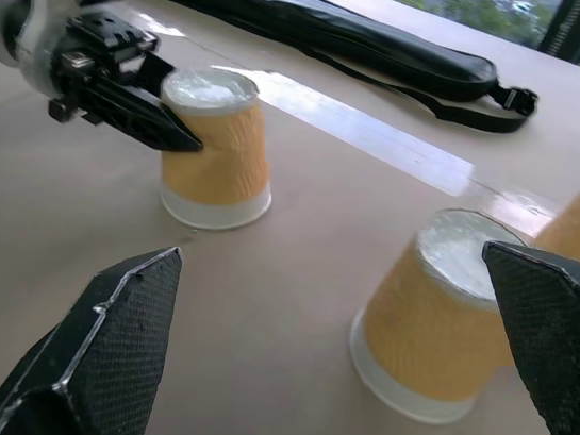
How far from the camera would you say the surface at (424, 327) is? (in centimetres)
~17.9 cm.
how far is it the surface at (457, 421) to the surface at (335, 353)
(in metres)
~0.065 m.
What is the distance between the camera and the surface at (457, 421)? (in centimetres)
~19.9 cm.
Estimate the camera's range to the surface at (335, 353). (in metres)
~0.219 m.
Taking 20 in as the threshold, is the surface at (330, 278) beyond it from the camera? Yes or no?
No.
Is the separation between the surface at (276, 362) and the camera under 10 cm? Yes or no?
No.
